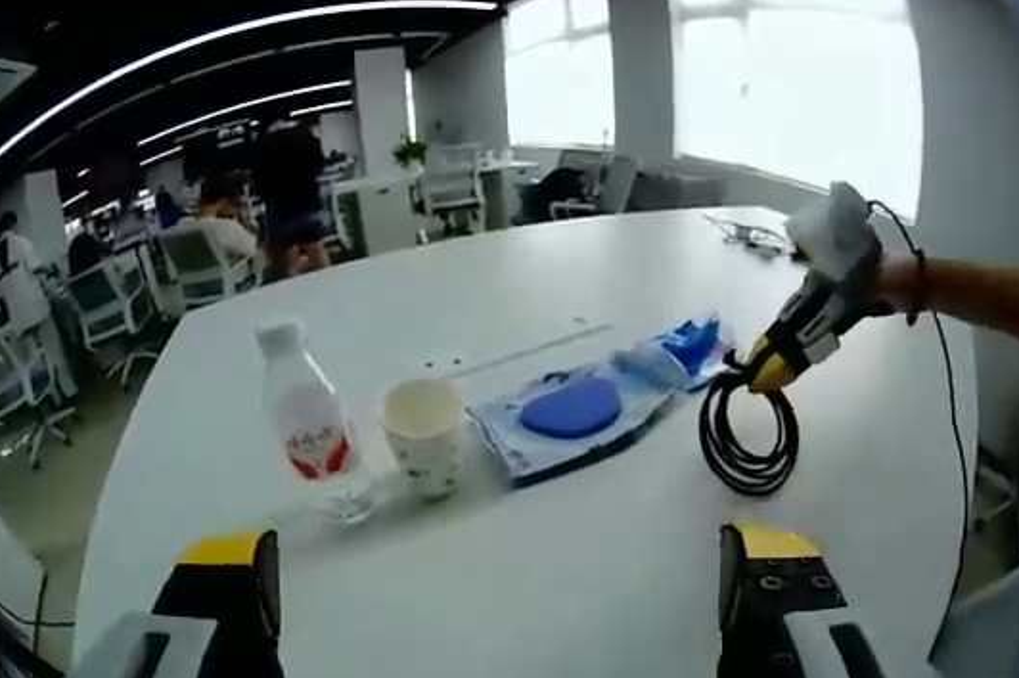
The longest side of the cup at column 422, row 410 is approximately 9.6 cm.
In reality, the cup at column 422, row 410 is 5.5 cm wide.
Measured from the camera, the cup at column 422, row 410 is 33.0 cm away.
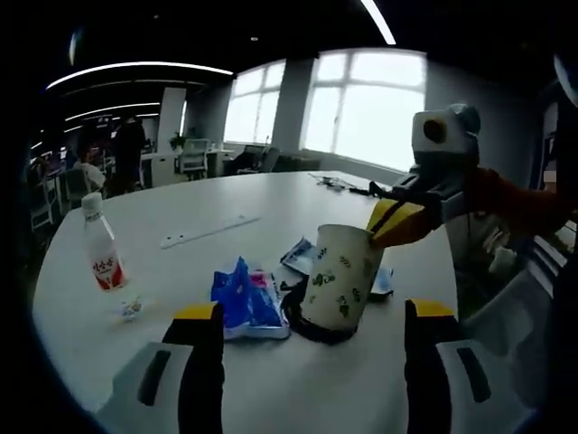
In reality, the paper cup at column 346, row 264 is 5.1 cm wide.
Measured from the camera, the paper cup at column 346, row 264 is 13.7 cm away.
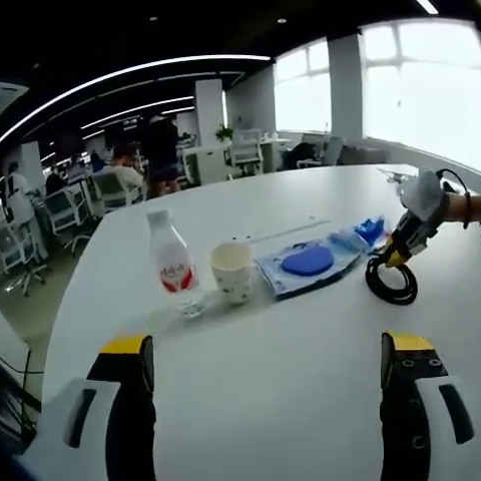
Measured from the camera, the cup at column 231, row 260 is 33.7 cm away.
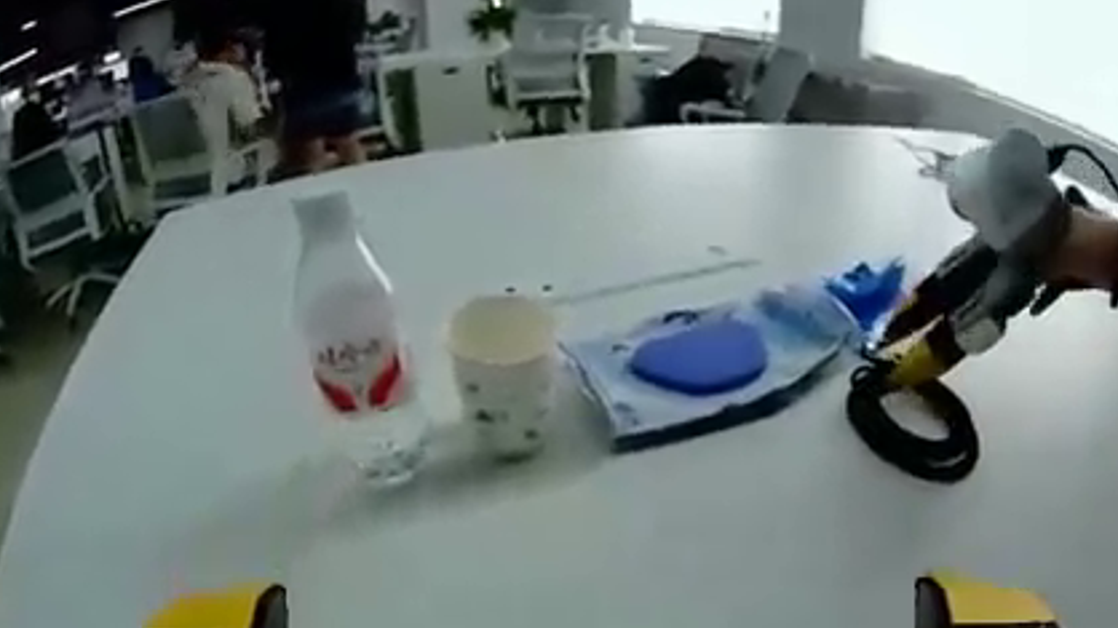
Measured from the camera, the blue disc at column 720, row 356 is 41.0 cm away.
